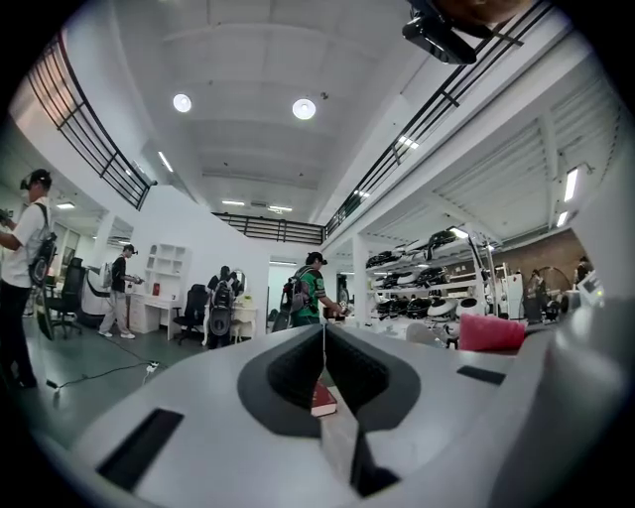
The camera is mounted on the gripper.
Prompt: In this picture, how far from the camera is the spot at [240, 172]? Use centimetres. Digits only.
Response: 556.2

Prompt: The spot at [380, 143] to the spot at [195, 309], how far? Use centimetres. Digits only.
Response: 599.8

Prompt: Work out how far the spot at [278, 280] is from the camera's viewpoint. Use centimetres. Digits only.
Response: 579.5

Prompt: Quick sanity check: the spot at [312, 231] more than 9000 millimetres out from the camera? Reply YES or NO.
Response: NO

